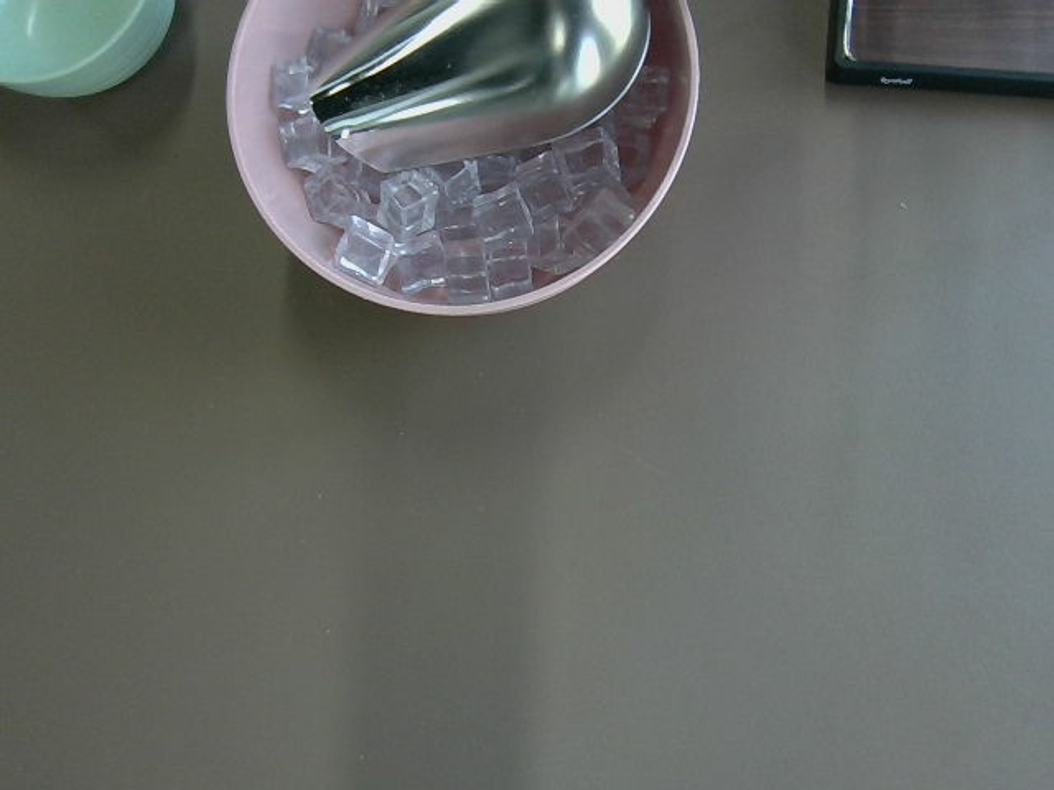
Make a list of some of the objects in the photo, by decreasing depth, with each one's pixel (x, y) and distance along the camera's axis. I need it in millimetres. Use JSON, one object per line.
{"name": "light green cup", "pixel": [48, 48], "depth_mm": 430}
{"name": "black tray", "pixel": [1007, 46], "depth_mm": 388}
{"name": "clear ice cube", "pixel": [325, 43], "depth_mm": 363}
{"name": "clear ice cube", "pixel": [420, 262], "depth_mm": 358}
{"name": "clear ice cube", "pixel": [466, 280], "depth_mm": 358}
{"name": "clear ice cube", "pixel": [331, 195], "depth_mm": 357}
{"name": "clear ice cube", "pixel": [305, 145], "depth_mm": 356}
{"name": "clear ice cube", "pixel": [290, 81], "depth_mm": 356}
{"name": "clear ice cube", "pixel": [407, 204], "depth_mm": 356}
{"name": "clear ice cube", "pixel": [460, 183], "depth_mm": 352}
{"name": "clear ice cube", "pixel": [509, 259], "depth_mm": 352}
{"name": "clear ice cube", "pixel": [494, 171], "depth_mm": 351}
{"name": "clear ice cube", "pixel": [503, 213], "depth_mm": 351}
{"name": "clear ice cube", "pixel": [366, 250], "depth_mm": 350}
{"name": "clear ice cube", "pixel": [540, 181], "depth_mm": 348}
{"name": "clear ice cube", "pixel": [588, 158], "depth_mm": 347}
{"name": "clear ice cube", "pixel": [648, 97], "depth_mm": 345}
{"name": "pink bowl", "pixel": [269, 32], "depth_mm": 343}
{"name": "clear ice cube", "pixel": [608, 213], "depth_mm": 336}
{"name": "metal scoop", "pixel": [435, 81], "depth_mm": 329}

